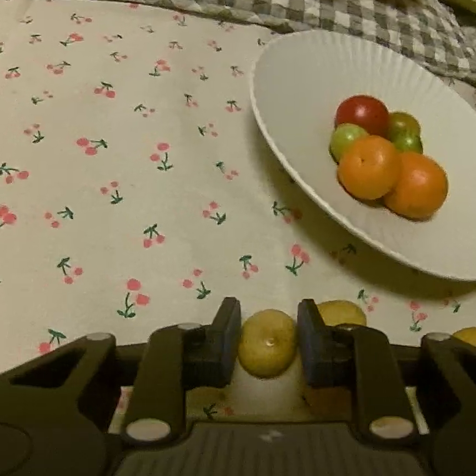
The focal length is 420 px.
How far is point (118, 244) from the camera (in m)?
0.185
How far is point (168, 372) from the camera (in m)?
0.081
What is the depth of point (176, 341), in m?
0.098
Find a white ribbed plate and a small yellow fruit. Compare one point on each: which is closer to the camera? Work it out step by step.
White ribbed plate: pixel (470, 238), depth ≈ 24.1 cm
Small yellow fruit: pixel (268, 341), depth ≈ 16.3 cm
Depths: 16.3 < 24.1
Closer to the camera: small yellow fruit
